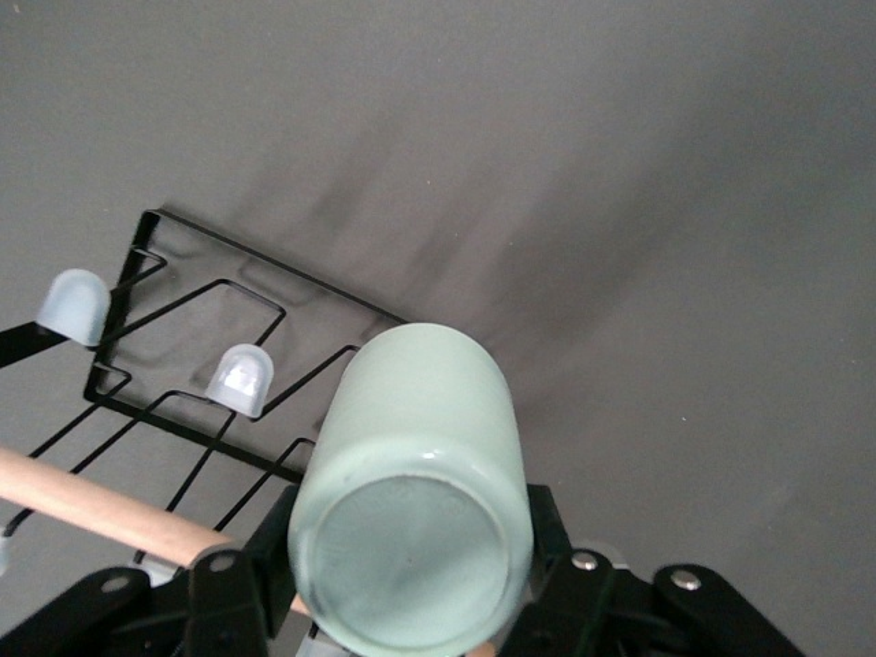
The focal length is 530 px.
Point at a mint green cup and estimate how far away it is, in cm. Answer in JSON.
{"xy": [412, 527], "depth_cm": 11.5}
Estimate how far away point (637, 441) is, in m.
0.37
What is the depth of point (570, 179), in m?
0.33
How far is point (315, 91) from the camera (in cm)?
30.7
